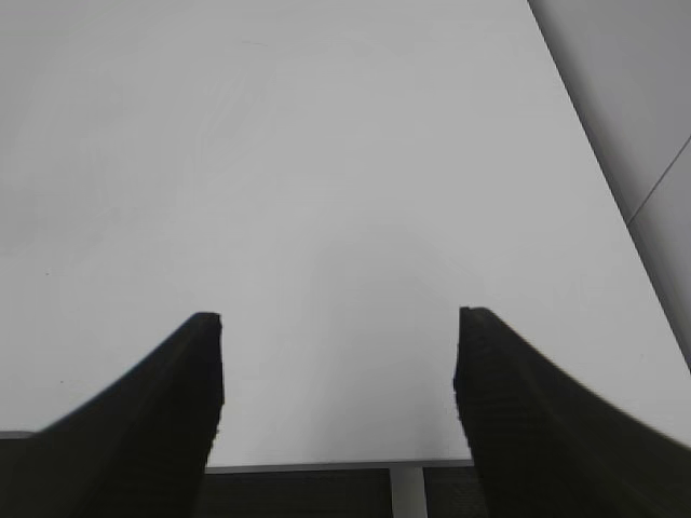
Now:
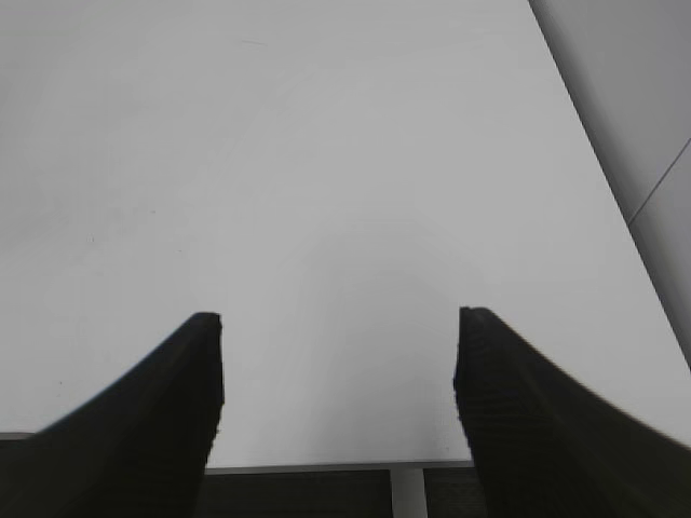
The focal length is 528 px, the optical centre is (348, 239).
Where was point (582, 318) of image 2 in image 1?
[581, 319]
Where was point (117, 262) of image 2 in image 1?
[118, 262]
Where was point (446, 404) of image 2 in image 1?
[446, 404]
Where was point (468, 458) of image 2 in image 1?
[468, 457]
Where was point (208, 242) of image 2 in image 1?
[209, 242]
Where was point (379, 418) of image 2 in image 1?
[379, 417]
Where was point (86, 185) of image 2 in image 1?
[87, 185]
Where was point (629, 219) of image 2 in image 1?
[629, 219]
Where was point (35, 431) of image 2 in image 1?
[36, 430]
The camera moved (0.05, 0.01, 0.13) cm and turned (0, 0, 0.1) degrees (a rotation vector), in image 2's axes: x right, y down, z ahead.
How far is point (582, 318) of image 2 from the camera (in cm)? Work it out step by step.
Same point in image 1: (581, 319)
Lens distortion: small
Without the rotation = (581, 319) rotated by (0, 0, -0.1) degrees = (581, 319)
Shift in x = 581 - 582 = -1 px, too small to triangulate
Estimated depth: about 39.2 cm
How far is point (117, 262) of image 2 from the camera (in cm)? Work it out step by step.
Same point in image 1: (118, 262)
Lens distortion: small
Without the rotation = (118, 262) rotated by (0, 0, -0.1) degrees = (118, 262)
Shift in x = 118 - 117 = 1 px, too small to triangulate
Estimated depth: about 41.0 cm
